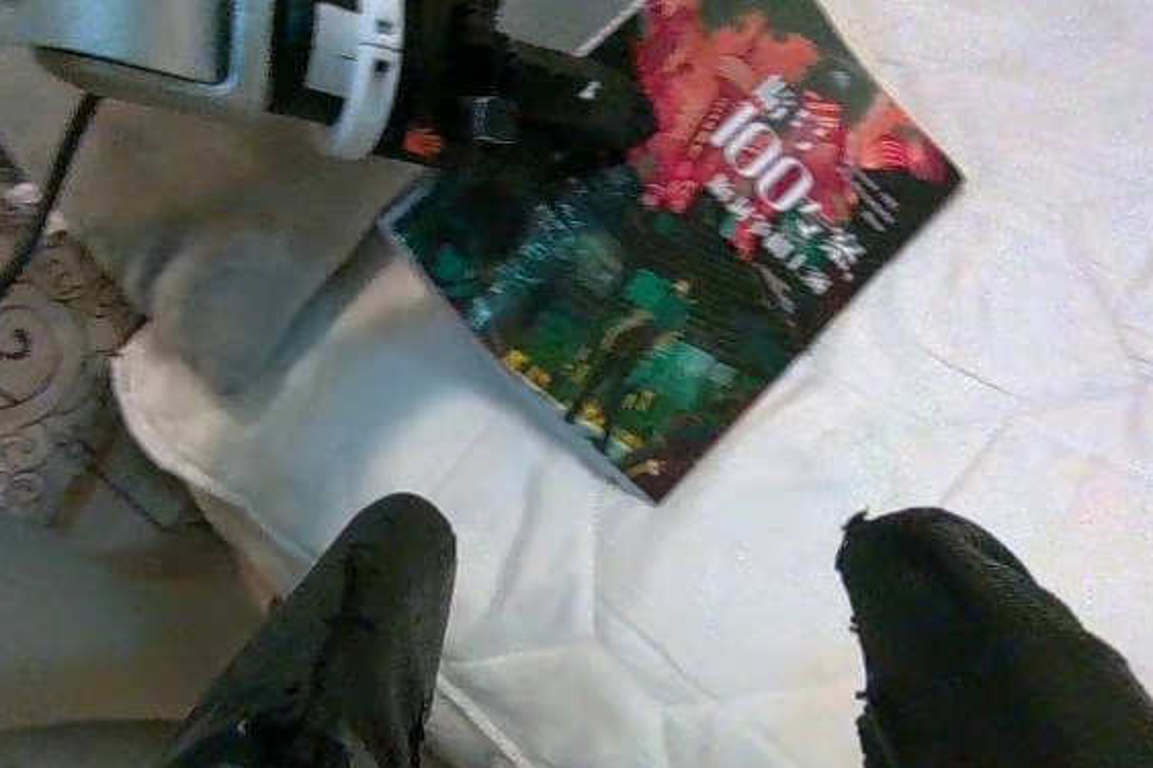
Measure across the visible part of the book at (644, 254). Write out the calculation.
Actual size ≈ 18.4 cm
Edges: (509, 370), (863, 68)
Size in pixels = √((863 − 509)² + (370 − 68)²) = 465 px
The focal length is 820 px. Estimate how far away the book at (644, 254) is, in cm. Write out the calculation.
Depth = focal length × actual size ÷ size in pixels = 820 × 18.4 ÷ 465 = 32.4 cm
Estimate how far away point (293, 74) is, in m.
0.23
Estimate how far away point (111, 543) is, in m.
0.49
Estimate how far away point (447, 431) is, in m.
0.33
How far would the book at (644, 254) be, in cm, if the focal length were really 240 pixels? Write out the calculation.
Depth = focal length × actual size ÷ size in pixels = 240 × 18.4 ÷ 465 = 9.5 cm
